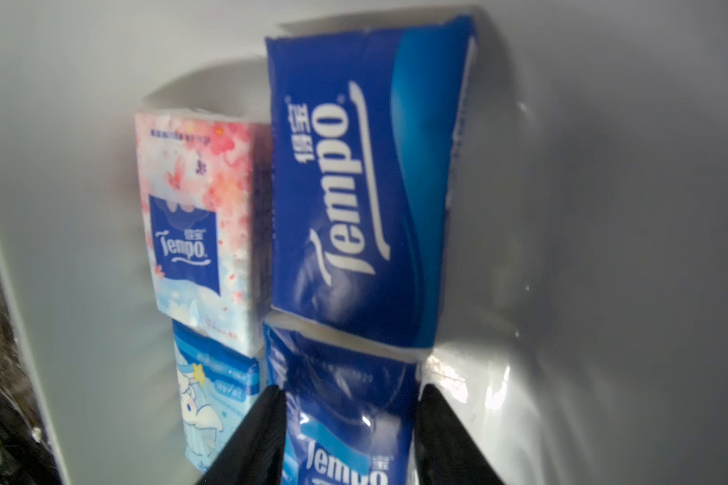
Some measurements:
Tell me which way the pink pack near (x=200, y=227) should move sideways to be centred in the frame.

Right.

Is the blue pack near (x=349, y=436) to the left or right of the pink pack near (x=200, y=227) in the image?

Right.

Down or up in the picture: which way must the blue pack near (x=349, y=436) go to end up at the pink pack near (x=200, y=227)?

Up.

